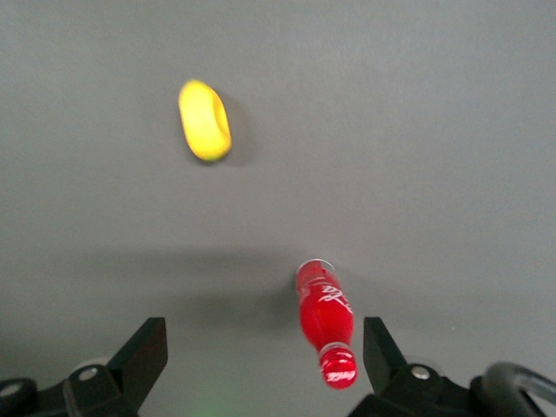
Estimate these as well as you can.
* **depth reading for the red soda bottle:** 27.4 cm
